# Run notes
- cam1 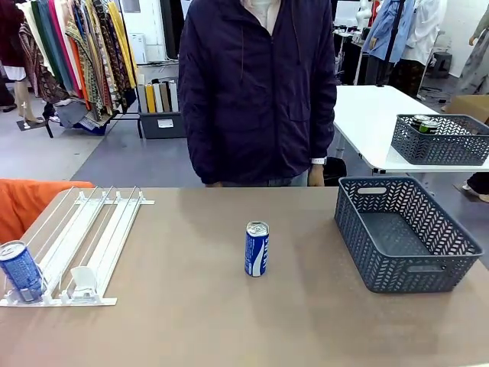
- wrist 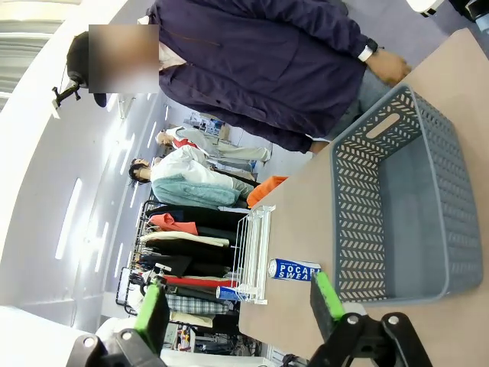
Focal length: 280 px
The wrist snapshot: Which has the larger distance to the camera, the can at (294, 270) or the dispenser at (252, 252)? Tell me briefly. The dispenser sits farther back.
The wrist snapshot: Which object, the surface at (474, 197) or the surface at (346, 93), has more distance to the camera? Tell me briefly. It would be the surface at (346, 93).
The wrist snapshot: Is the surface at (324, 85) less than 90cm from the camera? Yes.
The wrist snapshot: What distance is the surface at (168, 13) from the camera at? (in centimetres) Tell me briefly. Estimated at 59.0cm.
